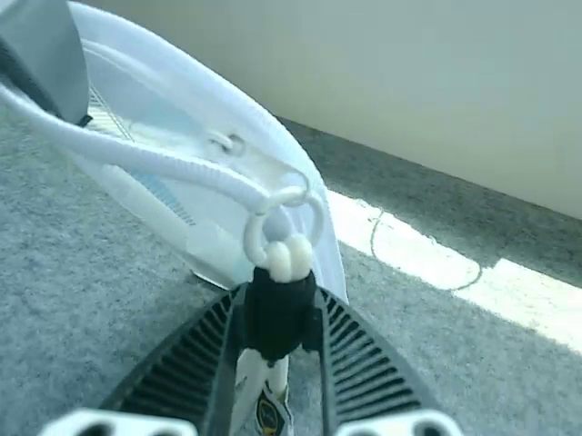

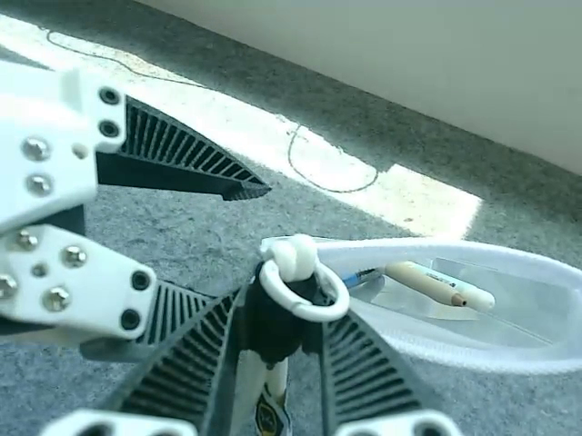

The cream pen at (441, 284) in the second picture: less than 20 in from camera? Yes.
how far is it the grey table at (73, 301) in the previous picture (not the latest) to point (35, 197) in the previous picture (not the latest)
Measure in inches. 5.3 in.
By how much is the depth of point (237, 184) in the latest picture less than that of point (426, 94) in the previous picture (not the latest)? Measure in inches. 10.4 in.
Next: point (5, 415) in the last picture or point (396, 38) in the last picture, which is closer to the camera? Point (5, 415) in the last picture.
